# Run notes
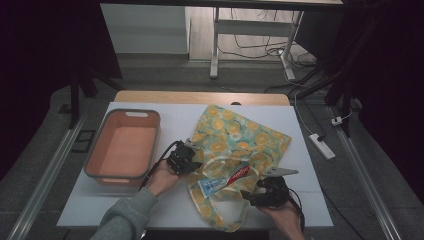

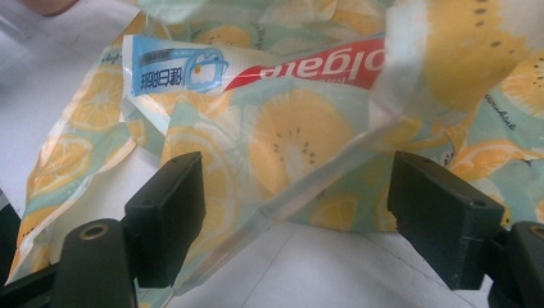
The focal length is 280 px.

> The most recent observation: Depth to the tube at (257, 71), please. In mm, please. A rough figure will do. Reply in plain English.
Looks like 122 mm.
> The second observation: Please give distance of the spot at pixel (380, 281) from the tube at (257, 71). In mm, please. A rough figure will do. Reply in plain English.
Straight line: 106 mm.
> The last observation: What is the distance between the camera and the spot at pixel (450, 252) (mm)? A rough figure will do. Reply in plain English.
Maybe 70 mm.
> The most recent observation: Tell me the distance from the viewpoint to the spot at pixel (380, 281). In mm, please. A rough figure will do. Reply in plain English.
Close to 121 mm.
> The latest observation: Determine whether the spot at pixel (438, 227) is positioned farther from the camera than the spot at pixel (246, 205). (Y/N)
N
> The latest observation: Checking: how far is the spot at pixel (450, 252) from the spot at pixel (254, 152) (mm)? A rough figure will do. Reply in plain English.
Approximately 64 mm.
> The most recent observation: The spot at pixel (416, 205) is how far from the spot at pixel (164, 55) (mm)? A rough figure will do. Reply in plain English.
About 153 mm, straight-line.
